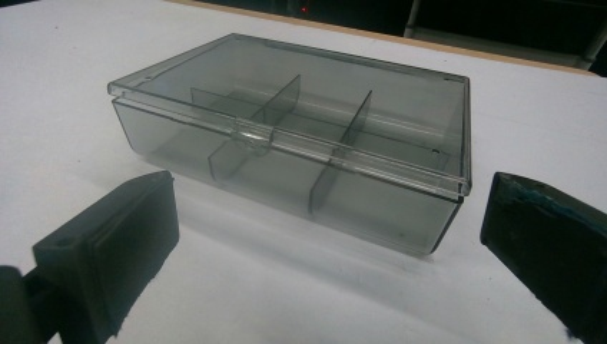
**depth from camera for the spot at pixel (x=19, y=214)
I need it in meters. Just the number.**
0.16

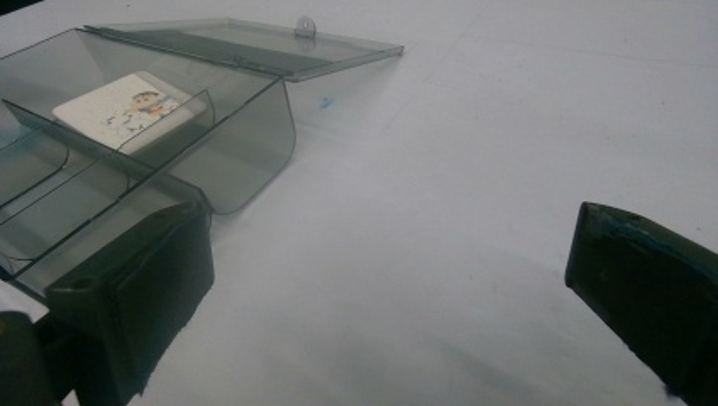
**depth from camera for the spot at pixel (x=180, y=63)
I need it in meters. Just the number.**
0.20

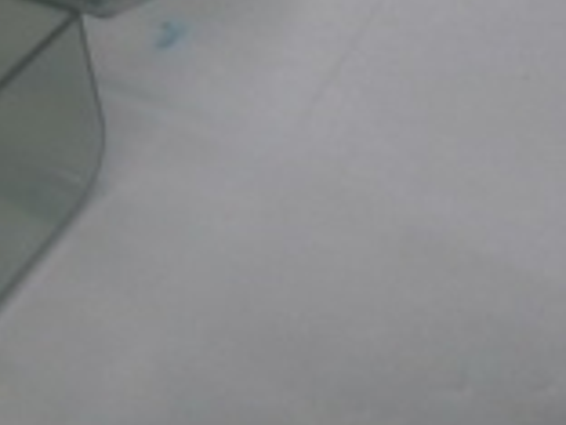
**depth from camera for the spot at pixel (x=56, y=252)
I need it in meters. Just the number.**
0.16

